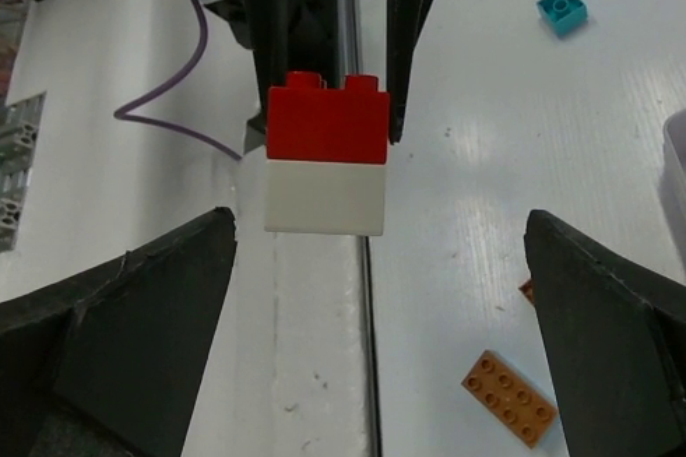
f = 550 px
Q1. Seen by the camera, which item is not farther left, the teal brick located at <560, 9> or the white brick located at <324, 197>?
A1. the teal brick

Q2. Keeping the white brick located at <324, 197> visible while masking the teal brick located at <560, 9>, from which side of the image should a card slide in: right or left?
A2. right

Q3. If you rotated this photo by 180 degrees, would the white brick located at <324, 197> be the higher of the two, compared with the teal brick located at <560, 9>?
A3. yes

